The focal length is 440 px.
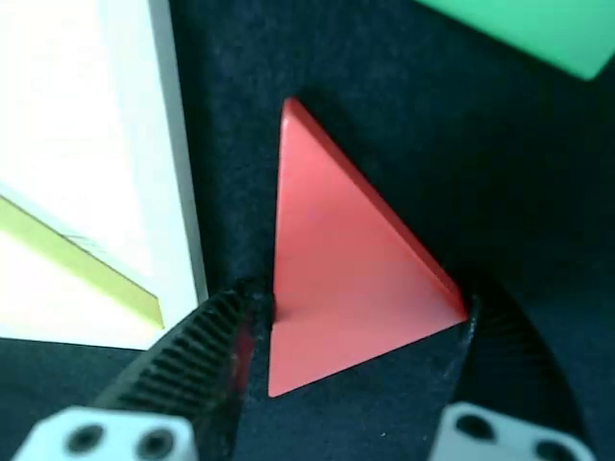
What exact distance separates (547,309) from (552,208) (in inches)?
1.35

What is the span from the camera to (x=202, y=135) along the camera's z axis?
0.305 feet

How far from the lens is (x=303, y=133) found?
0.09 m

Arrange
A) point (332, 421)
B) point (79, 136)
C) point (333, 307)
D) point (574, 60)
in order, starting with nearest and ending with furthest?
point (574, 60) → point (79, 136) → point (333, 307) → point (332, 421)

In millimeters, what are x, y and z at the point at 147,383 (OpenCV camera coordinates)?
(-31, 32, 87)

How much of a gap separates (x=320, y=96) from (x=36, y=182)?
6.8cm

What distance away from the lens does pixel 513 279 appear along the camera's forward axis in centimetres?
11.1

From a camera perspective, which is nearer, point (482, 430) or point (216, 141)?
point (482, 430)

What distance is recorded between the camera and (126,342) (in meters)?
0.14

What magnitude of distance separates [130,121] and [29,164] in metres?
0.03

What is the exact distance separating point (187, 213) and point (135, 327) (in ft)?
0.16

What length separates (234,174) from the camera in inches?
3.88

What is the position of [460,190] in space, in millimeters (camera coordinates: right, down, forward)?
(35, -7, 97)

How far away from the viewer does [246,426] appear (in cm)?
16.6

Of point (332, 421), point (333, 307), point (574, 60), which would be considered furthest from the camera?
point (332, 421)

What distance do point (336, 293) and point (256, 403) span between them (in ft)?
0.23

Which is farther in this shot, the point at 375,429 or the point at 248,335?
the point at 375,429

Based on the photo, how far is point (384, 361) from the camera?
0.14 metres

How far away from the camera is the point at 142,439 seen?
0.07 m

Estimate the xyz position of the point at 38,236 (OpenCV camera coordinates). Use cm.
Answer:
(-6.7, 0.3, 11.1)

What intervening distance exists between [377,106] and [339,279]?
43 millimetres

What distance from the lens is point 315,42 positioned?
0.08m

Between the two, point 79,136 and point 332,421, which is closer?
point 79,136
